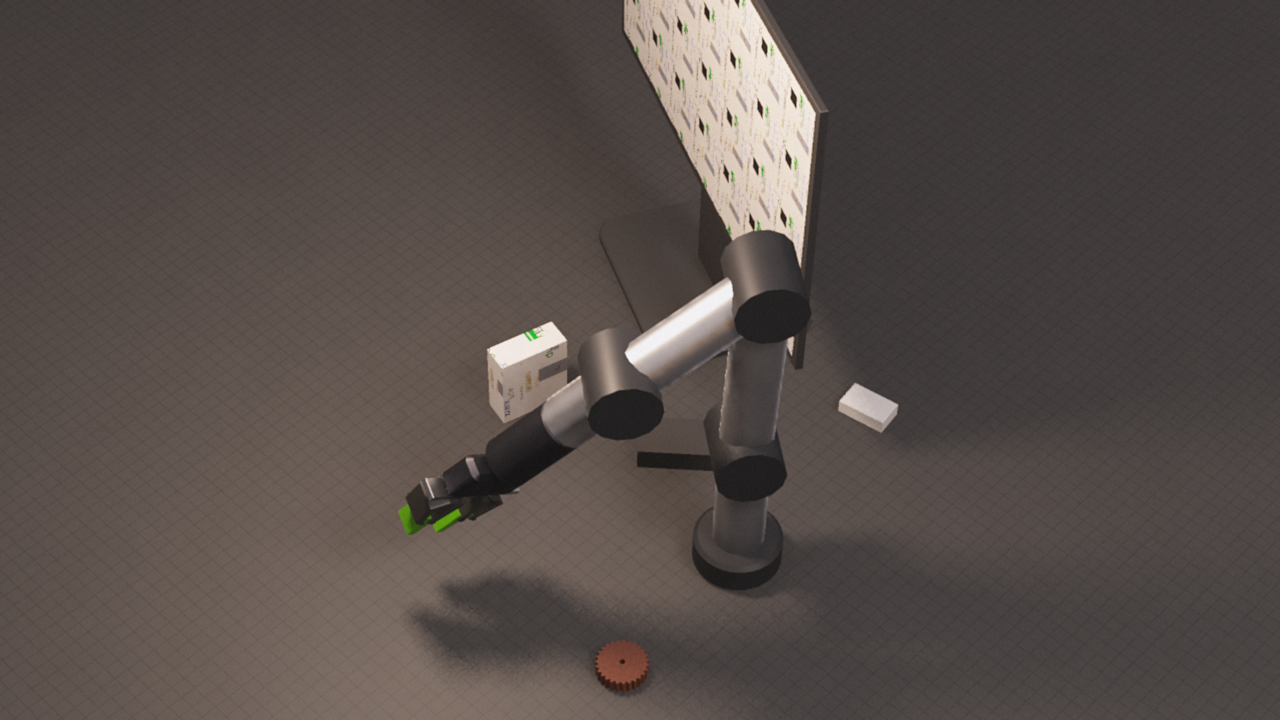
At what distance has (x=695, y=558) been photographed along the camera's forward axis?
2179 millimetres

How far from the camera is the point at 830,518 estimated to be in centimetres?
223.5

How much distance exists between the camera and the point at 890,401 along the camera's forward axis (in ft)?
7.596

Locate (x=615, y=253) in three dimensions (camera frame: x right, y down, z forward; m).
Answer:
(-0.026, -0.113, 2.461)

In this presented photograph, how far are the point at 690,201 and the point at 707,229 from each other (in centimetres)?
12.1

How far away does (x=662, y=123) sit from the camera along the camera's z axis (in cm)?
261.7

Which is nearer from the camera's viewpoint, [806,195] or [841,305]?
[806,195]

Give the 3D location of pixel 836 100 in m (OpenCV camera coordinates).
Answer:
(0.225, -0.296, 2.648)

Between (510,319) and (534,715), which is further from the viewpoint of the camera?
(510,319)

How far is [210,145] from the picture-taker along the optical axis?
257.9cm

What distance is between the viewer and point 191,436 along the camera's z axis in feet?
7.518

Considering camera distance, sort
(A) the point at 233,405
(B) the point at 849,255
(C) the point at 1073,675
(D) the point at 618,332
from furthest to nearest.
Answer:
(B) the point at 849,255 → (A) the point at 233,405 → (C) the point at 1073,675 → (D) the point at 618,332

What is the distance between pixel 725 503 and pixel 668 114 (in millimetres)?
489

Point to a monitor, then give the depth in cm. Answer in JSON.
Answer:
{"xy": [730, 146], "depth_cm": 222.1}

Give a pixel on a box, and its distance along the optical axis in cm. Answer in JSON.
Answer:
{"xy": [526, 371], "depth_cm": 227.3}

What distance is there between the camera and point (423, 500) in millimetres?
2032

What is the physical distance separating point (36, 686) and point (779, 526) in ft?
2.283

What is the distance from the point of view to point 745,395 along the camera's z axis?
1998mm

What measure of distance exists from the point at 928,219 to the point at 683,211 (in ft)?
0.875
